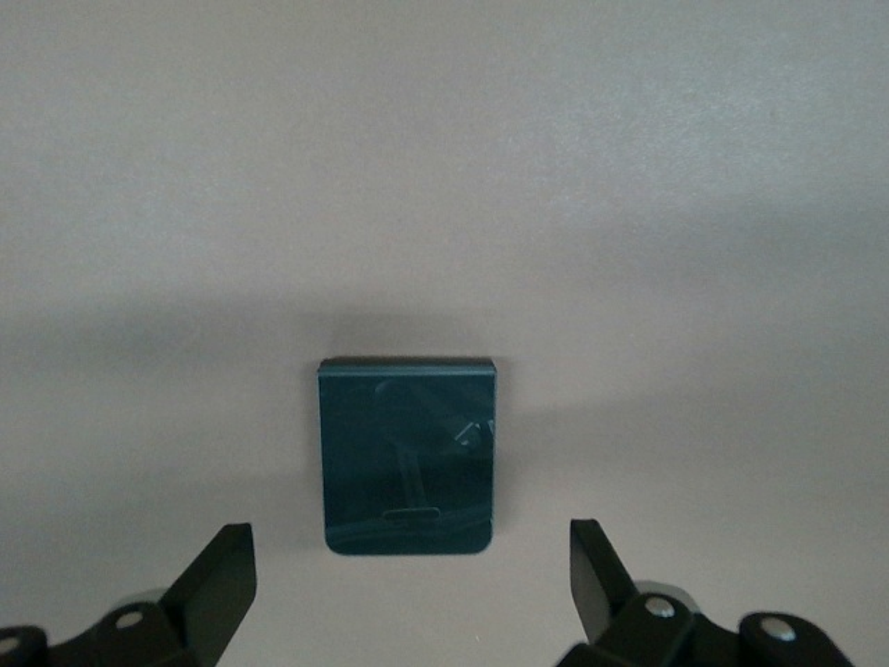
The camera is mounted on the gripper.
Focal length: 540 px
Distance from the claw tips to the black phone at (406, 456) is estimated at 0.052 meters.
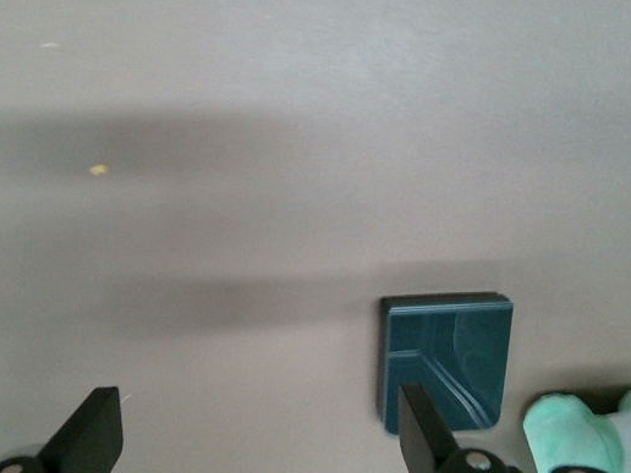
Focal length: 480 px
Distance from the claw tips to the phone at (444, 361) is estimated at 0.145 meters.
